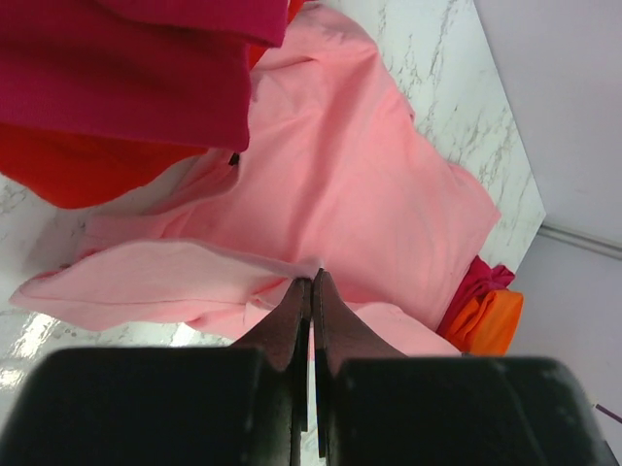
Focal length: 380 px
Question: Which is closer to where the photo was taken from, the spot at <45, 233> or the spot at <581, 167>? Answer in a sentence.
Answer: The spot at <45, 233> sits closer.

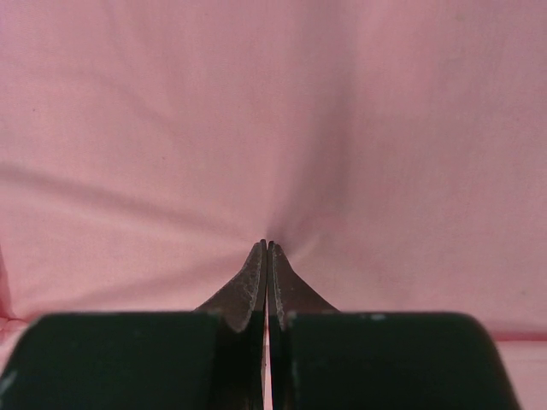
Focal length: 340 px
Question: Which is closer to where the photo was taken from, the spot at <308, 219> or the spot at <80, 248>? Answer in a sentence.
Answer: The spot at <308, 219> sits closer.

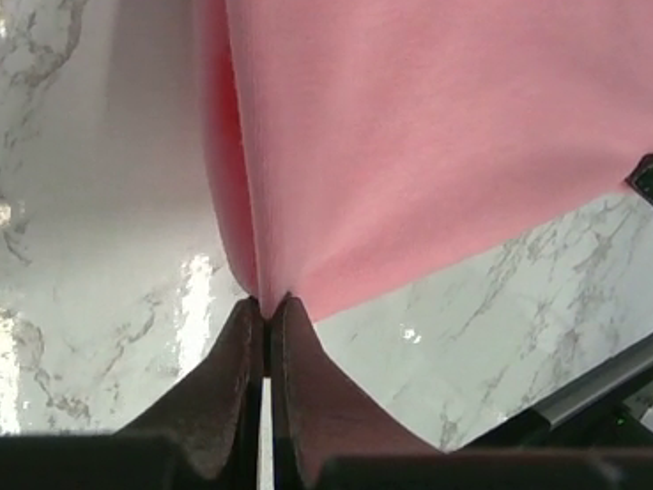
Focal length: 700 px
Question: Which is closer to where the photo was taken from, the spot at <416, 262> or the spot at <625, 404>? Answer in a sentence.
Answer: The spot at <416, 262> sits closer.

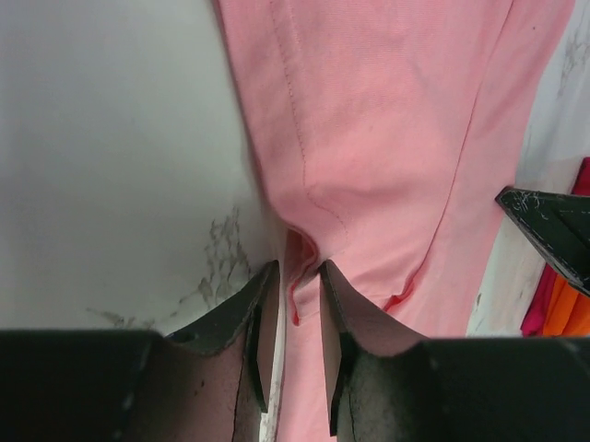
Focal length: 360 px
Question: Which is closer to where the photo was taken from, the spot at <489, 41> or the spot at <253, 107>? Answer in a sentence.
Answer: The spot at <253, 107> sits closer.

